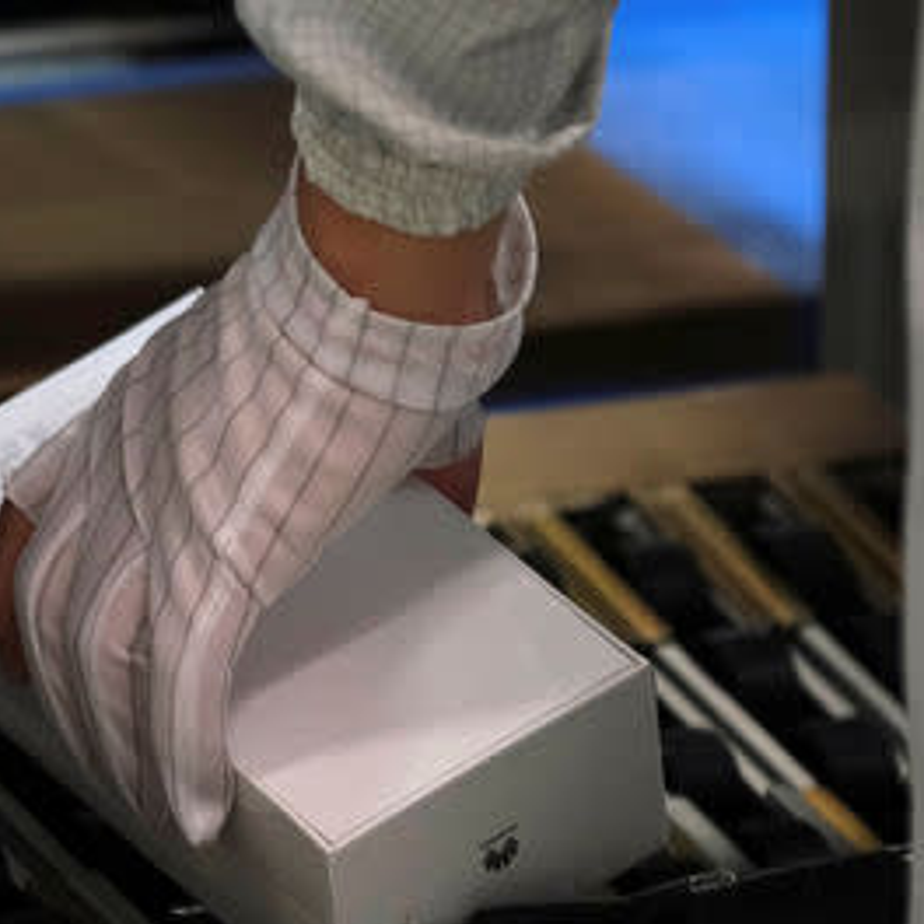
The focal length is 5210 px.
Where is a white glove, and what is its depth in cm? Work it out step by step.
Pixel: (225, 502)
Opposite edges: (57, 726), (519, 201)
Size in the image = sqrt((519 - 57)^2 + (726 - 201)^2) = 699 px
True size ≈ 17.5 cm
Depth = focal length * true size / size in the image = 5210 * 17.5 / 699 = 130.4 cm
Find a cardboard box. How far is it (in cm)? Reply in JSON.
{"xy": [344, 708], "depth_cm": 135.8}
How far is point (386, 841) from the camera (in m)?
1.319
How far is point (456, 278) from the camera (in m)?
1.281
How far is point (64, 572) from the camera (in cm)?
134.2
